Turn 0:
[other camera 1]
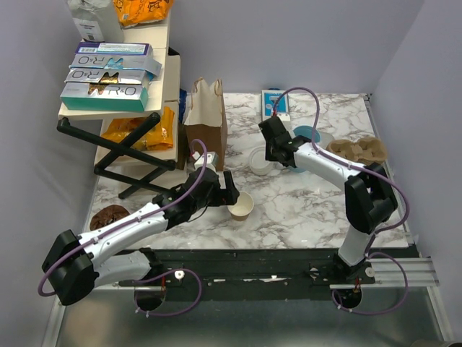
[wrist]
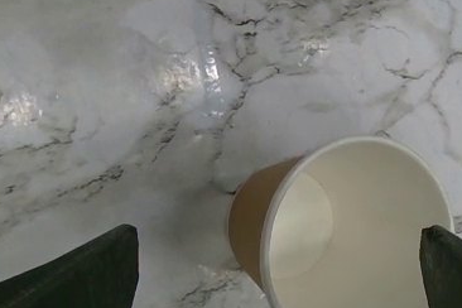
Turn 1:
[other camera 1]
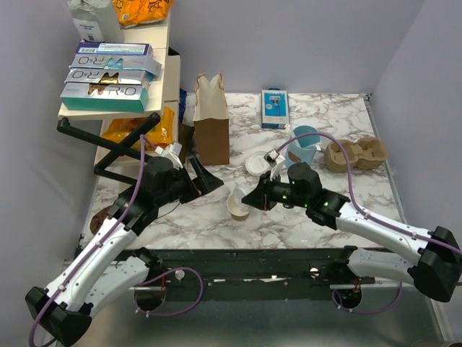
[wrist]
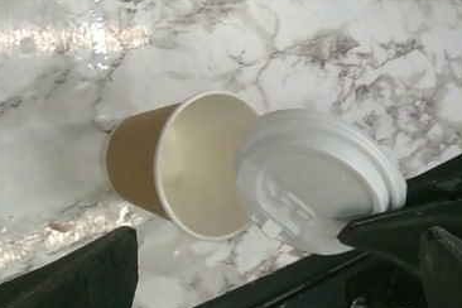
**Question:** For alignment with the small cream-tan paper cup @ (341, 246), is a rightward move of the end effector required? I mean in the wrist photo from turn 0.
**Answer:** Yep.

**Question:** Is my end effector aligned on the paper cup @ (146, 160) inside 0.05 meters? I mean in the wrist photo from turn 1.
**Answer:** Nope.

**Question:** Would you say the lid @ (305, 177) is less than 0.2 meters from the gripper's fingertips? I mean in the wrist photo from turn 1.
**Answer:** Yep.

